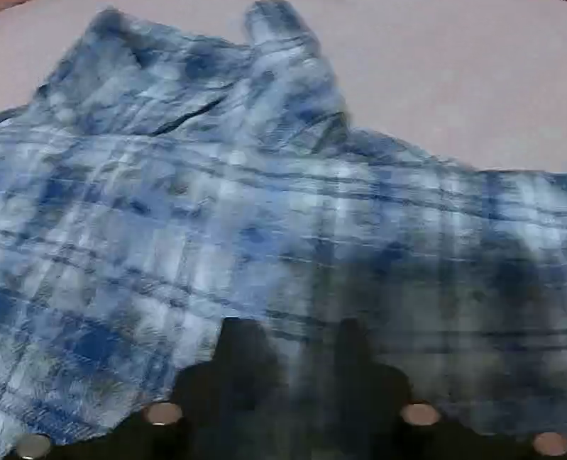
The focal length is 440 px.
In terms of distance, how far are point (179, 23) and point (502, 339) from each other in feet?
1.049

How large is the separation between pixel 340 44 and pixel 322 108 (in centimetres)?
10.1

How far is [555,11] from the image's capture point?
11.01 inches

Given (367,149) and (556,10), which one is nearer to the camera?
(367,149)

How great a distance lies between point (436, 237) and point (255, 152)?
2.96 inches

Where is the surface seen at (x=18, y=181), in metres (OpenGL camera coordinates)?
(-0.119, 0.021, -0.171)

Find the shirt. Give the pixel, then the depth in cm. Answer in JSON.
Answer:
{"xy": [217, 210], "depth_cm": 15.2}

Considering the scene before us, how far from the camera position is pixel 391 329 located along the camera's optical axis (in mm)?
131

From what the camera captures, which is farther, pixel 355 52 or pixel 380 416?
pixel 355 52

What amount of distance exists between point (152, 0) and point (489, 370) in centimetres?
40.2

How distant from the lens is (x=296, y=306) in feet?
0.443

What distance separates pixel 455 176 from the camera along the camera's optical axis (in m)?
0.160

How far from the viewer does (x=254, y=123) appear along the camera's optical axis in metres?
0.197

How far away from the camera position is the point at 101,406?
115mm

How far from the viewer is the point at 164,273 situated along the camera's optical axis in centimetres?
14.0

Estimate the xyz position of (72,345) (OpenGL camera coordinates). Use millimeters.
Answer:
(-67, -37, -125)

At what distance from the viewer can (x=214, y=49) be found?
0.889ft

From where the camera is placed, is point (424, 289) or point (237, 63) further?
point (237, 63)
